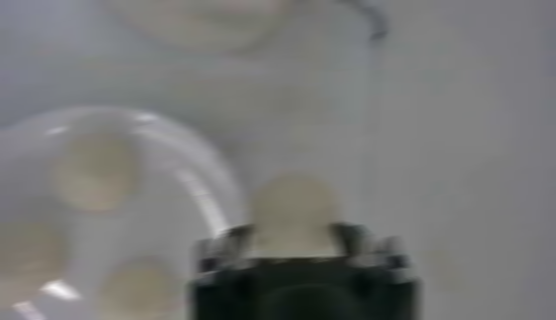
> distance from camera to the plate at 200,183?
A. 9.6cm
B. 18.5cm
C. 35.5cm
C. 35.5cm
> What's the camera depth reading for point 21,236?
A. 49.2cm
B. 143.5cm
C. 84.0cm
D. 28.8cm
D. 28.8cm
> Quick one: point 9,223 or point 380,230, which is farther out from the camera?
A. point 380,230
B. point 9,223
A. point 380,230
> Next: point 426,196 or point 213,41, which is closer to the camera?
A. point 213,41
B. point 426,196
A. point 213,41
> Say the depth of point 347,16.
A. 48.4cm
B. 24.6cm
A. 48.4cm
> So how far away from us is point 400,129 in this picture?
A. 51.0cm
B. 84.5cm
A. 51.0cm
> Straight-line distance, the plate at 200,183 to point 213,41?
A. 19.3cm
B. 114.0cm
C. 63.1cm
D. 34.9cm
A. 19.3cm
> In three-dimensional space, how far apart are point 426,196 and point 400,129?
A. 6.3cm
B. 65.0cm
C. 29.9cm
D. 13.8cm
D. 13.8cm
